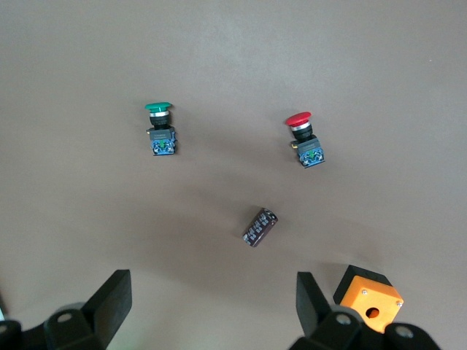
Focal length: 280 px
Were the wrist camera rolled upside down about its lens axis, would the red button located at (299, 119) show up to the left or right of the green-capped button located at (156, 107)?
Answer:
Left
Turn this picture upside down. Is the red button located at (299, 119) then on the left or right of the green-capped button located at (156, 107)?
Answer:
Left
